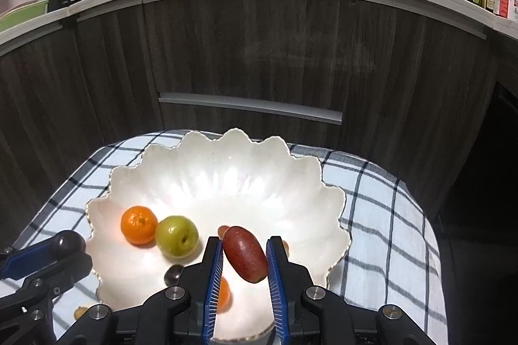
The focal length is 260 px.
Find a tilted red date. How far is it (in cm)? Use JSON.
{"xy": [245, 254], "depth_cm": 11.3}
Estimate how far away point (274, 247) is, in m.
0.107
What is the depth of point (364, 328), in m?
0.063
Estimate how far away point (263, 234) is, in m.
0.303
